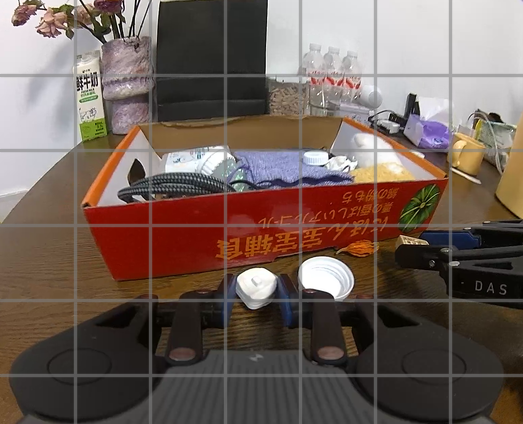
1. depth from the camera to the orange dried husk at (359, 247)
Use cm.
20.9 centimeters
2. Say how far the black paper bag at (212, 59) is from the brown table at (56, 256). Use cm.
49.9 centimeters
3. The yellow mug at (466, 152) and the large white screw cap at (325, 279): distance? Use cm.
53.9 centimeters
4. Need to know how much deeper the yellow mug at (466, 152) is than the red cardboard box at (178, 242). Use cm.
27.1 centimeters
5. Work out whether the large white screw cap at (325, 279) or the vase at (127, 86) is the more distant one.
The vase
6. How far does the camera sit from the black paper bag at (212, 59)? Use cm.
49.0 centimeters
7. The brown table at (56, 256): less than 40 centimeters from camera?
Yes
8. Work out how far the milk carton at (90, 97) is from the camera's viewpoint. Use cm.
46.7 centimeters
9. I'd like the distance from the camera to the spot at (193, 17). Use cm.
42.7 centimeters
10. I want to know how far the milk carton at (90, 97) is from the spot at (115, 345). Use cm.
64.3 centimeters
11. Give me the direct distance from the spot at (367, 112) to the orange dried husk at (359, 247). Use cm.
53.8 centimeters
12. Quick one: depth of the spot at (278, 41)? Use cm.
58.1 centimeters
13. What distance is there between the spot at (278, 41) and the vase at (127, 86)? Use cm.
40.9 centimeters
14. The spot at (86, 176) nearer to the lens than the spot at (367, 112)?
Yes
